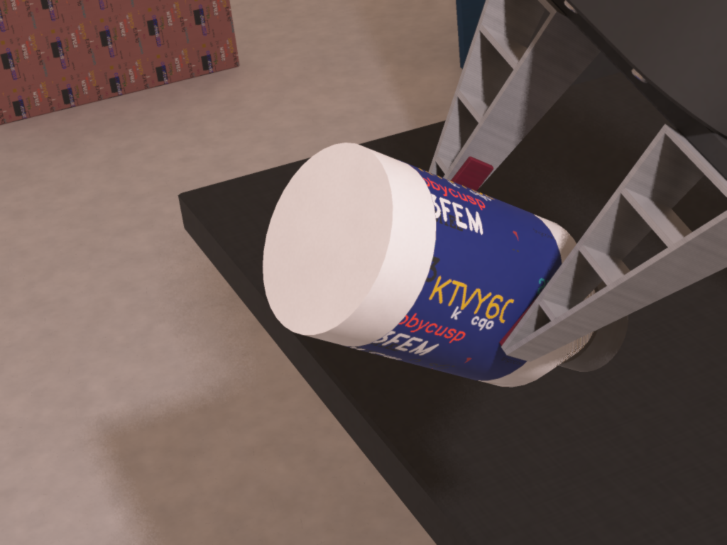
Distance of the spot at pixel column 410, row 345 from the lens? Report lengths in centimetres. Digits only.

33

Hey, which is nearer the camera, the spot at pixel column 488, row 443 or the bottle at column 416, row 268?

bottle at column 416, row 268

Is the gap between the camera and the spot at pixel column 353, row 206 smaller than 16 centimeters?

nope

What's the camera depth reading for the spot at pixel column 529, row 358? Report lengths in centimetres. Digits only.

34

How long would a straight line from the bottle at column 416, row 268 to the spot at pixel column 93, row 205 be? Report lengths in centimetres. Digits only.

268

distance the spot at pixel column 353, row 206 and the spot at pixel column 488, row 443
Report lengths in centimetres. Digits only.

30

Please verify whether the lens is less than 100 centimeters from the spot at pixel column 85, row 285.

nope

